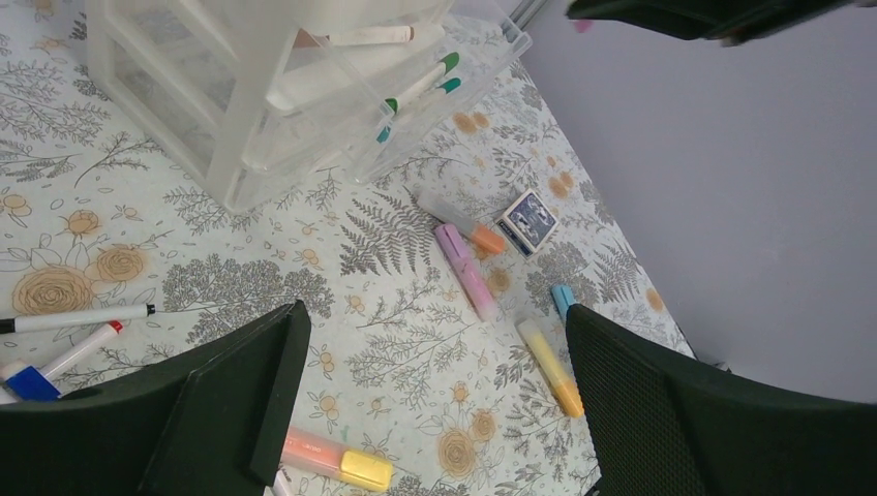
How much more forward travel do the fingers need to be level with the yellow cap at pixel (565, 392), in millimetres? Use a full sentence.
In the pointing direction, the distance still to close between the jaws and the yellow cap at pixel (565, 392) is 115 millimetres.
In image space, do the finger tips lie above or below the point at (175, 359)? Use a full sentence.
In the image, the finger tips are above the point at (175, 359).
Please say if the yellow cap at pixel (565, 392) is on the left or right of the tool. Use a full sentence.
Relative to my fingers, the yellow cap at pixel (565, 392) is on my right.
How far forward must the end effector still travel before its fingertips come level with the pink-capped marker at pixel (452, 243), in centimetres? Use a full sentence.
Counting only the direction the gripper points, the pink-capped marker at pixel (452, 243) is ahead of the jaw tips by 24.2 centimetres.
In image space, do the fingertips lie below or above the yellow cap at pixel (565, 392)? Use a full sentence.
The fingertips appear above the yellow cap at pixel (565, 392) in the camera image.
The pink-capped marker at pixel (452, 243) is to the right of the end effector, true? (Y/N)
Y
